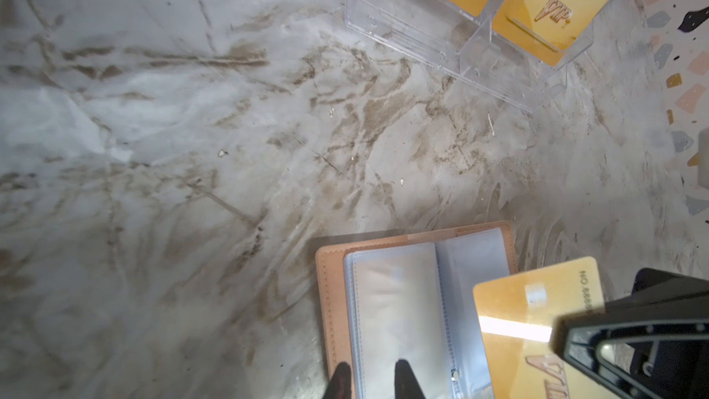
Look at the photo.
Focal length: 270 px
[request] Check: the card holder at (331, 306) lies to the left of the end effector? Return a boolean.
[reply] True
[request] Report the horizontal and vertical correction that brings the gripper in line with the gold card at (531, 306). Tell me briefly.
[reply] Just 0.07 m right and 0.01 m up.
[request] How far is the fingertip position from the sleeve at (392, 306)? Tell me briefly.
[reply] Approximately 0.05 m.
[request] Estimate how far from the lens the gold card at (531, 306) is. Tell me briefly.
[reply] Estimated at 0.12 m.
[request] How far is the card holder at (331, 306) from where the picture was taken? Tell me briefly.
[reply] Approximately 0.13 m.
